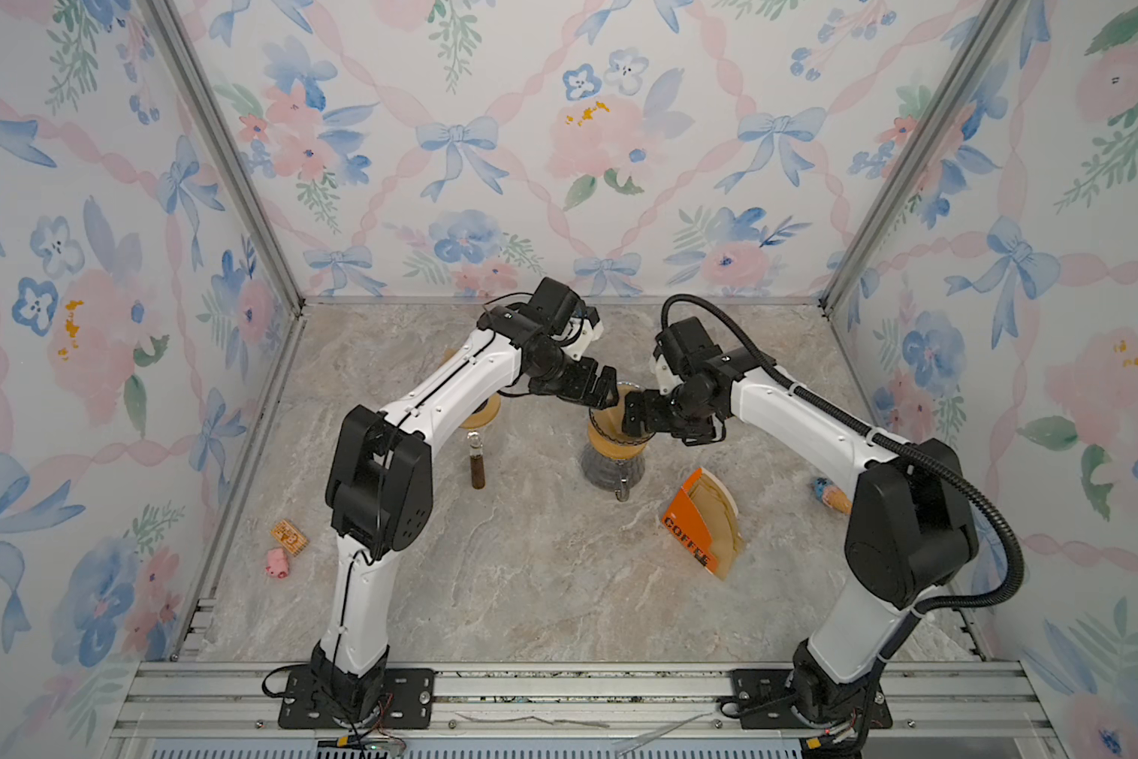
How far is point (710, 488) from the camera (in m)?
0.861
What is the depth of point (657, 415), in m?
0.825
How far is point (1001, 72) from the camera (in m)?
0.838
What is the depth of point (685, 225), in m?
1.146
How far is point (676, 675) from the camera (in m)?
0.791
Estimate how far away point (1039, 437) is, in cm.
76.2
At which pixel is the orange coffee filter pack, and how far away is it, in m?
(704, 519), 0.865 m
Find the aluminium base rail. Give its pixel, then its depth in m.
(629, 711), 0.752 m
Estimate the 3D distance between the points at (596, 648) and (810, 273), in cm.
91.6
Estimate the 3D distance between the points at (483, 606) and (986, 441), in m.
0.798
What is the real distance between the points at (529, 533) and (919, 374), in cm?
75.5
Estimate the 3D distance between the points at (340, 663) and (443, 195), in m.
0.799
